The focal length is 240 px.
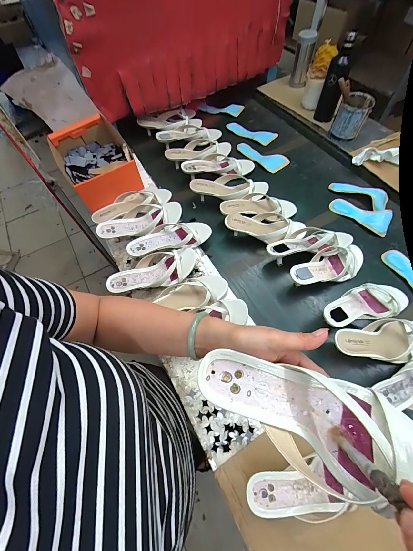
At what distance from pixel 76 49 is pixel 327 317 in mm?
1028

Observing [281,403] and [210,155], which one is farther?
[210,155]

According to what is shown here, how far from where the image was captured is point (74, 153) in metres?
0.864

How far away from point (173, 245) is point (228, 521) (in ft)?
3.737

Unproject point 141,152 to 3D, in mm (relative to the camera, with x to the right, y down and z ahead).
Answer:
(-248, -470, 925)

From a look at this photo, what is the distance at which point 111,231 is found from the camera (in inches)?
26.17

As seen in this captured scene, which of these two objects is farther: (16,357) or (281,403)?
(281,403)

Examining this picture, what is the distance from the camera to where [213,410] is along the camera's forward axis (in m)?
0.501

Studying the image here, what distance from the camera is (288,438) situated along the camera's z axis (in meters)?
0.232

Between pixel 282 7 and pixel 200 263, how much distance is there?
1.334 meters

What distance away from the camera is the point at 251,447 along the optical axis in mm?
469

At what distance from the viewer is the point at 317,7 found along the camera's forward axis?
112.1 cm

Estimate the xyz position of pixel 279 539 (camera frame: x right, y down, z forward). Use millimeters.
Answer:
(123, 444, 407)

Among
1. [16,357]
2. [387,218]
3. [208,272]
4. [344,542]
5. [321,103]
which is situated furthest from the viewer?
[321,103]

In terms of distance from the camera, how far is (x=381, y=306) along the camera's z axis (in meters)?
0.612

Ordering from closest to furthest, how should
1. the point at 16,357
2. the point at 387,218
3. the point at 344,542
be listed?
the point at 16,357 < the point at 344,542 < the point at 387,218

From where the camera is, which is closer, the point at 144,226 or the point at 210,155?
the point at 144,226

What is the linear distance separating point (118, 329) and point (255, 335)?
186 mm

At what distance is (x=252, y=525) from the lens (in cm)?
41.7

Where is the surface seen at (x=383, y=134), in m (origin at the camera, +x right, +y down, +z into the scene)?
(0.743, -0.591, 1.015)

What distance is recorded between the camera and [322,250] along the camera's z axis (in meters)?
0.651

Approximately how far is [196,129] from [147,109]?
21.1cm

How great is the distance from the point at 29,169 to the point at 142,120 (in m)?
1.538
